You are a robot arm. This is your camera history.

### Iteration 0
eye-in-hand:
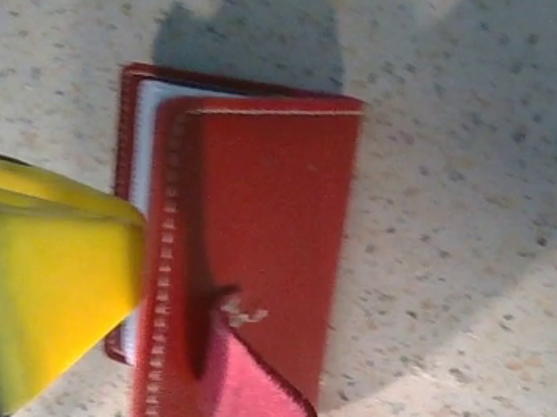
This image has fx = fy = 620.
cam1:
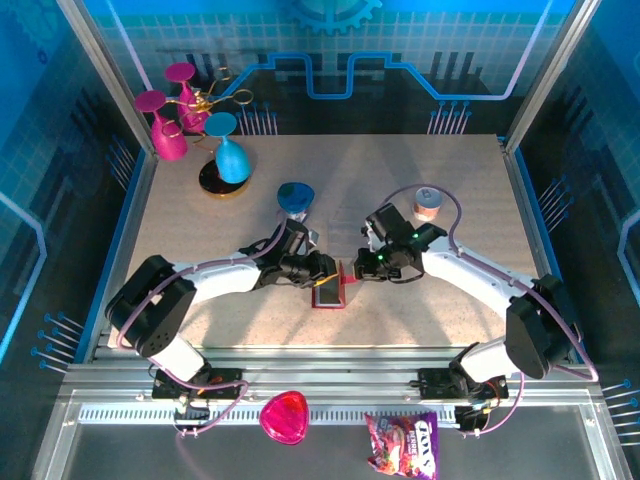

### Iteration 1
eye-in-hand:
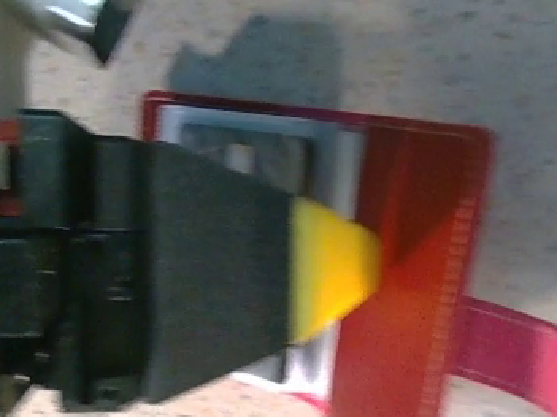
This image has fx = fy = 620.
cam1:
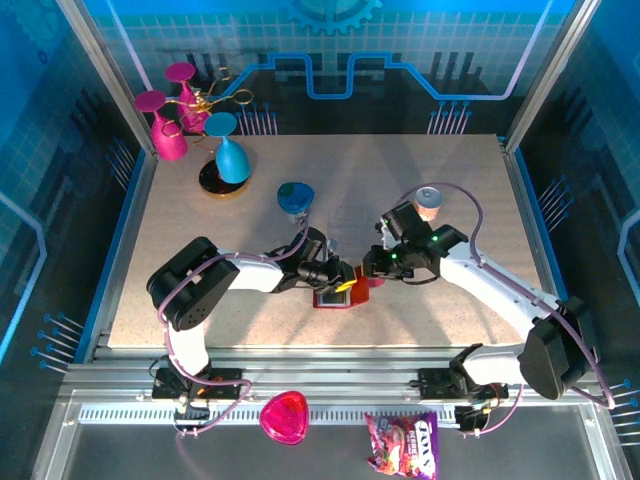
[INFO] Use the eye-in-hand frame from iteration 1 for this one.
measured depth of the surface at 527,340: 0.148 m.
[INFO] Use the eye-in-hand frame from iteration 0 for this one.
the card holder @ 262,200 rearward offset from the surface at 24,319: 0.041 m.
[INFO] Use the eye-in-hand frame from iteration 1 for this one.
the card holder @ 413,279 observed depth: 0.158 m.
